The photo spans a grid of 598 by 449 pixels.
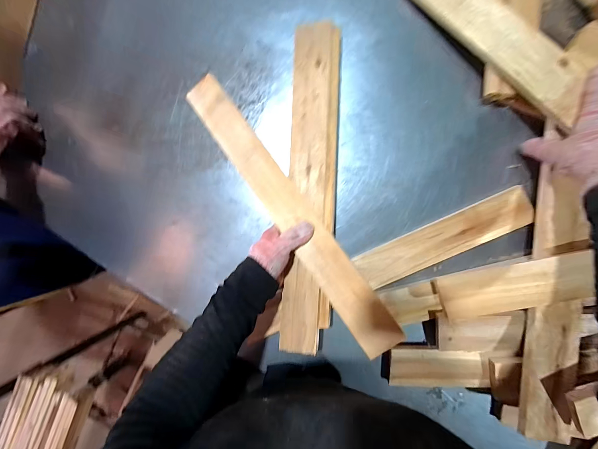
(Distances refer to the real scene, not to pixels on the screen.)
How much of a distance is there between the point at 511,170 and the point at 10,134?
2.641 feet

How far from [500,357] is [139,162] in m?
0.672

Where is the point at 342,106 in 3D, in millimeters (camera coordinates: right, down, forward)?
(70, -193, 452)

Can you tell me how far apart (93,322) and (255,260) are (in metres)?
1.361

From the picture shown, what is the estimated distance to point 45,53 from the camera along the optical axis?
19.44 inches

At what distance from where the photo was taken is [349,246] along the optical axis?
460 mm

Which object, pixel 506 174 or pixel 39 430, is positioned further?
pixel 39 430

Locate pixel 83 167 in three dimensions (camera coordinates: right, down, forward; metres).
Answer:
(-0.398, -0.106, 0.509)

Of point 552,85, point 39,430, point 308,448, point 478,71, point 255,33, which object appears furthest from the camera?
point 39,430

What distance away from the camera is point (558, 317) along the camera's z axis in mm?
382

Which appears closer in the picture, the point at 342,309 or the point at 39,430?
the point at 342,309

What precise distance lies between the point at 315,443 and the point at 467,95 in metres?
0.502

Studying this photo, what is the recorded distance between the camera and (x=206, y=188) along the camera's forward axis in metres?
0.483

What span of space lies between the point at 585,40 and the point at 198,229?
0.630 meters

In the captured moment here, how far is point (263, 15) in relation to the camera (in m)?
0.474

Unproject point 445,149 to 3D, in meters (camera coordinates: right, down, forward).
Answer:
(0.235, -0.120, 0.443)

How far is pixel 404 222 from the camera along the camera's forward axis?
451mm

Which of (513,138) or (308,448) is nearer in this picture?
(308,448)

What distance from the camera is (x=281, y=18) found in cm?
47.1

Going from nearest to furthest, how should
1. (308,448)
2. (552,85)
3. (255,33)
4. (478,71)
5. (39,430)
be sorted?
(308,448), (552,85), (478,71), (255,33), (39,430)

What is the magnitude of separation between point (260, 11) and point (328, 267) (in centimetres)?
44.9

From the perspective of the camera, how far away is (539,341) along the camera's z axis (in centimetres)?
38.3

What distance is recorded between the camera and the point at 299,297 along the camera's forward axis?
0.417 metres
